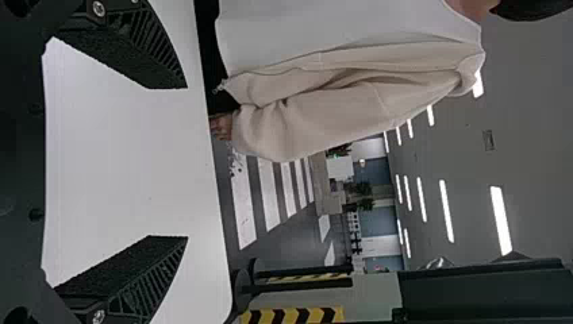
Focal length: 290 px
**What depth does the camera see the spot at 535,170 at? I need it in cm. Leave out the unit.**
278

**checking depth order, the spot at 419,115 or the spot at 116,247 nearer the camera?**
spot at 116,247

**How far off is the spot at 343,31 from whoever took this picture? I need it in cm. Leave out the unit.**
62

